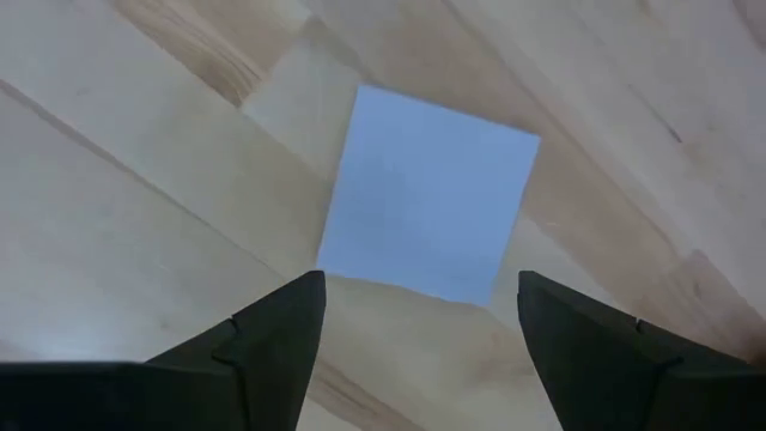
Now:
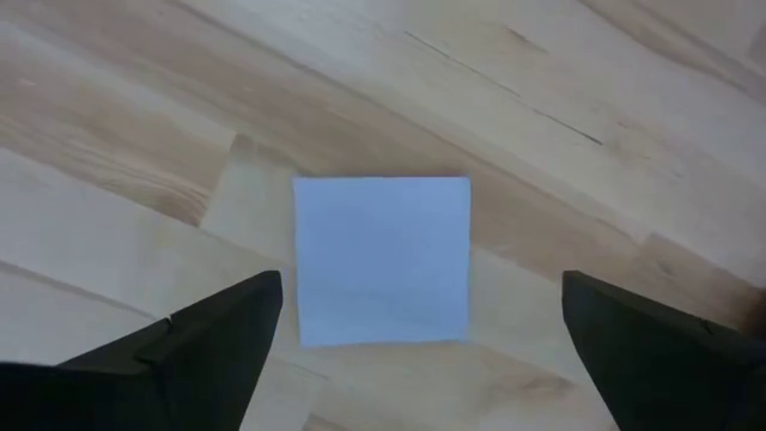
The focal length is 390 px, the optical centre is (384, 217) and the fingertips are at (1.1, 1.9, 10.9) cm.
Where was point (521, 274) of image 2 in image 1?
[556, 255]
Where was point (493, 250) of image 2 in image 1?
[538, 222]
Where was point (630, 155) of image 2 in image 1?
[703, 159]
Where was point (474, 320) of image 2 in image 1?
[496, 290]
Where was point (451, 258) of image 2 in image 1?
[495, 218]
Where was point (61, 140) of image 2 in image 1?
out of view
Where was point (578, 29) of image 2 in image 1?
[706, 6]
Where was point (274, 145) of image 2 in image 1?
[349, 42]
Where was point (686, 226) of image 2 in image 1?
[730, 251]
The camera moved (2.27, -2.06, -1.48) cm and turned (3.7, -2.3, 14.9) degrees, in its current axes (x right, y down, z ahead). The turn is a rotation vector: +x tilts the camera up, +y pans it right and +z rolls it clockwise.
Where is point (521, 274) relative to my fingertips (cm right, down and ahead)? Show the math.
Match in image 1: (556, 255)
Lens distortion: small
Corrected for the turn = (556, 255) rotated by (-3.7, 2.3, -14.9) degrees = (583, 232)
Disparity in x = 583 - 521 = 62 px
Pixels from centre = 583 - 384 = 199 px
Depth = (focal length · move right - pixels from centre · move ahead) / disparity = (390 · 2.27 - 199 · (-1.48)) / 62 = (885.3 - (-294.52)) / 62 = 1179.82 / 62 = 19.0 cm
Right of the camera = (x - centre x) · depth / focal length = (521 - 384) · 19.0 / 390 = 6.7 cm
Down from the camera = (y - centre y) · depth / focal length = (274 - 217) · 19.0 / 390 = 2.8 cm
Offset = (right, down, depth) - fingertips = (6.7, 2.8, 19.0) - (1.1, 1.9, 10.9) = (5.6, 0.9, 8.1) cm
Is that point where the fingertips would close? no
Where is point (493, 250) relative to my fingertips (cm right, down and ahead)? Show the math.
Match in image 1: (538, 222)
Lens distortion: small
Corrected for the turn = (538, 222) rotated by (-3.7, 2.3, -14.9) degrees = (555, 205)
Disparity in x = 555 - 493 = 62 px
Pixels from centre = 555 - 384 = 171 px
Depth = (focal length · move right - pixels from centre · move ahead) / disparity = (390 · 2.27 - 171 · (-1.48)) / 62 = (885.3 - (-253.08)) / 62 = 1138.38 / 62 = 18.4 cm
Right of the camera = (x - centre x) · depth / focal length = (493 - 384) · 18.4 / 390 = 5.1 cm
Down from the camera = (y - centre y) · depth / focal length = (250 - 217) · 18.4 / 390 = 1.6 cm
Offset = (right, down, depth) - fingertips = (5.1, 1.6, 18.4) - (1.1, 1.9, 10.9) = (4.0, -0.3, 7.5) cm
Is that point where the fingertips would close? no
